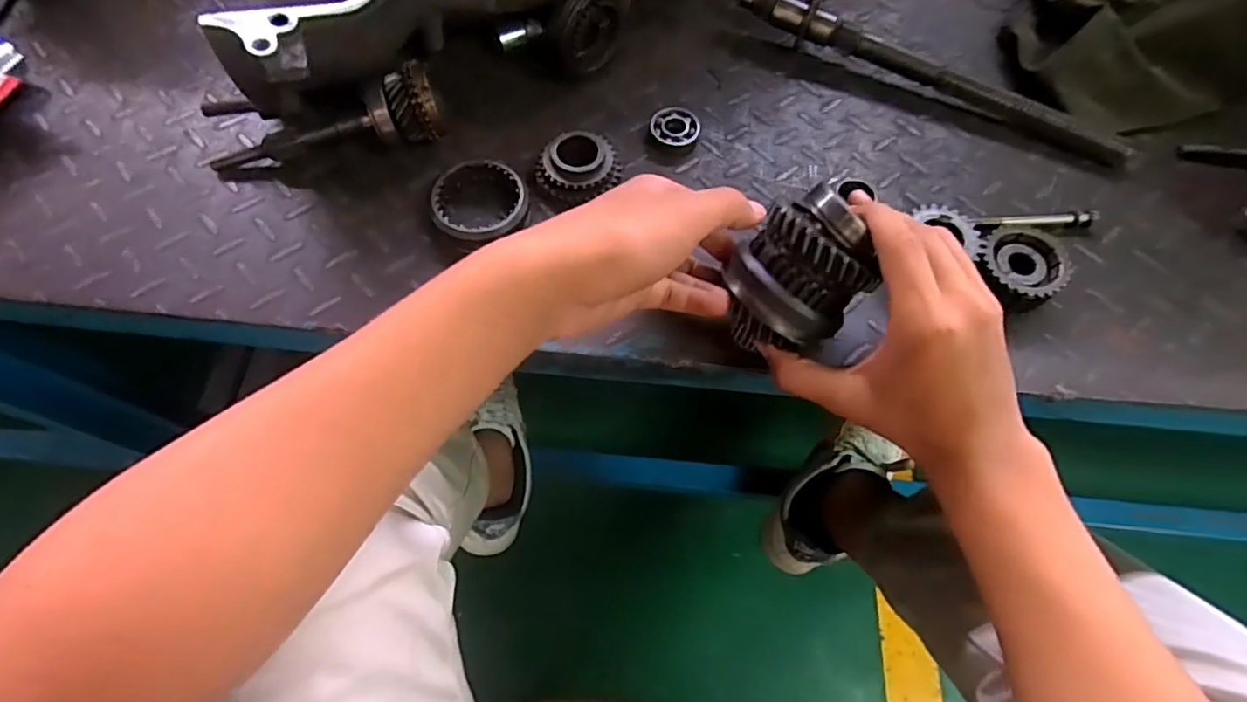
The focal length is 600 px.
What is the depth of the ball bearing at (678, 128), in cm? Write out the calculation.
Edge pixels: (648, 128), (701, 128)
True size ≈ 4.3 cm
Apparent size = 701 - 648 = 53 px
Depth = focal length * true size / apparent size = 600 * 4.3 / 53 = 48.7 cm
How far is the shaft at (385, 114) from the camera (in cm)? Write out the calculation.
Edge pixels: (215, 171), (426, 66)
True size ≈ 17.7 cm
Apparent size = sqrt((426 - 215)^2 + (171 - 66)^2) = 236 px
Depth = focal length * true size / apparent size = 600 * 17.7 / 236 = 45.0 cm
